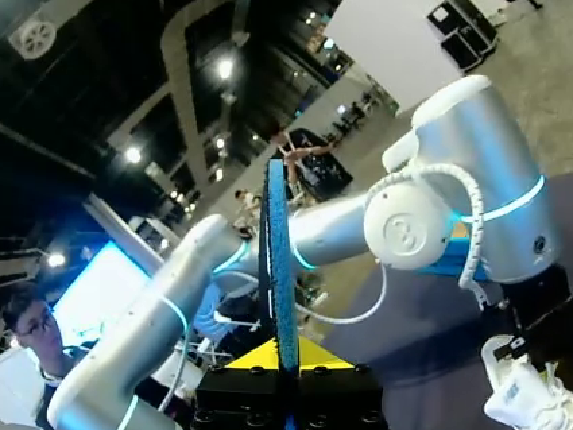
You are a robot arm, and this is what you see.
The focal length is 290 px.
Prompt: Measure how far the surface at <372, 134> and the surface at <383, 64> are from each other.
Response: ~166.9 cm

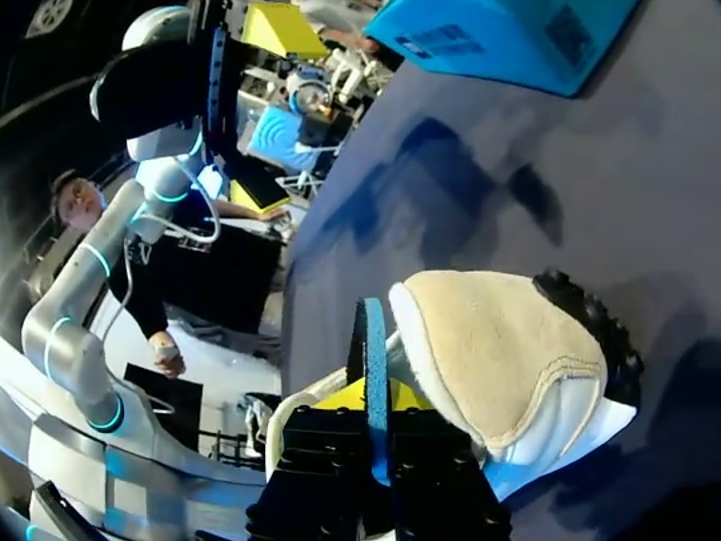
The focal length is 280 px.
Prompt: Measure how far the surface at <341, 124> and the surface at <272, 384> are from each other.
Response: ~292.4 cm

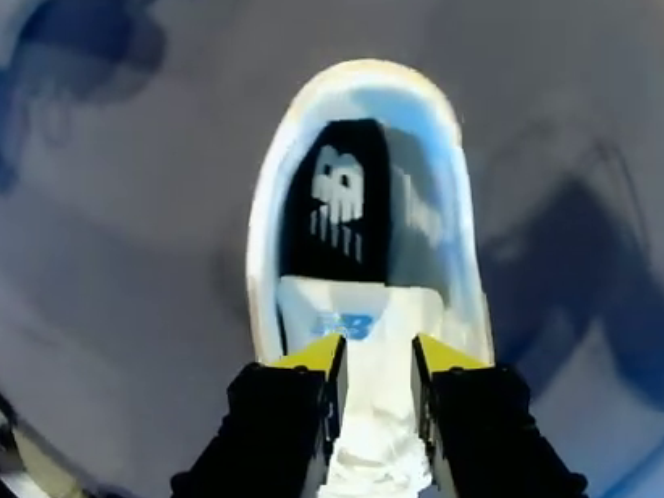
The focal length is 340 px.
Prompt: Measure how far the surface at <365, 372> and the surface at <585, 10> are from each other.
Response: ~31.9 cm

